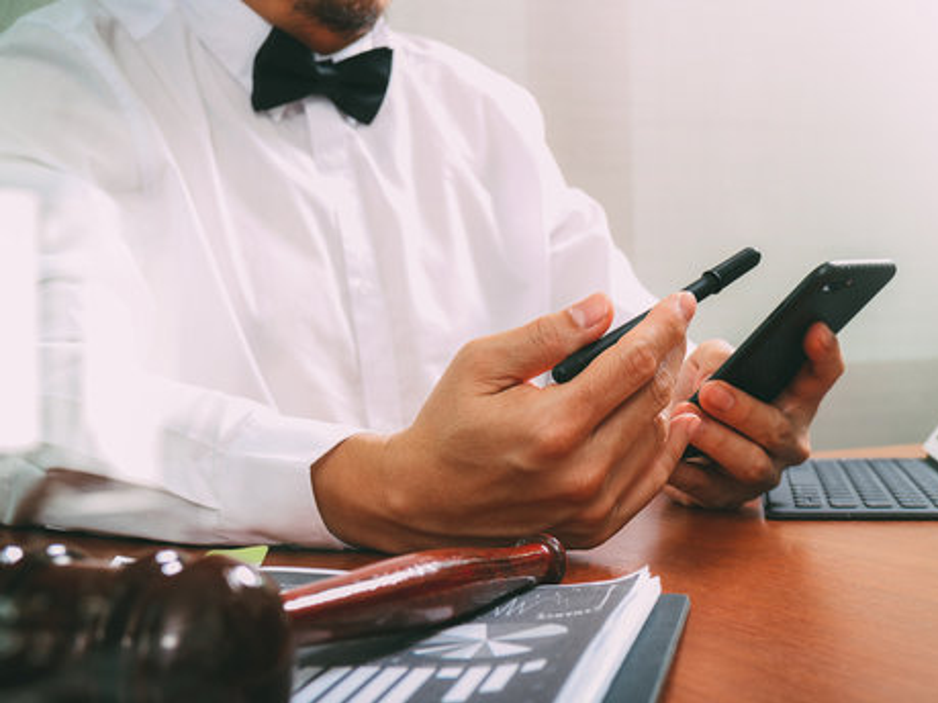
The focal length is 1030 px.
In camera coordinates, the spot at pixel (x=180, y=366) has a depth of 71.3 centimetres.
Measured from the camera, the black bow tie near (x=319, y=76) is 77.3 centimetres away.
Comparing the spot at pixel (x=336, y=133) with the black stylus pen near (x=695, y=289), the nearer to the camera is the black stylus pen near (x=695, y=289).
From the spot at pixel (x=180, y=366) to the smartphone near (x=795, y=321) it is 41.9 centimetres.
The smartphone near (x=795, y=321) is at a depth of 55.6 centimetres.
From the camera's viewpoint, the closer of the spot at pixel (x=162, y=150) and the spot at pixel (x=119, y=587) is the spot at pixel (x=119, y=587).
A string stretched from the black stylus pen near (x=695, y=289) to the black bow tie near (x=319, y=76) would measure 37.7 centimetres.
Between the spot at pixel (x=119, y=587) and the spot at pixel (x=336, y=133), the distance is 58.3 centimetres.
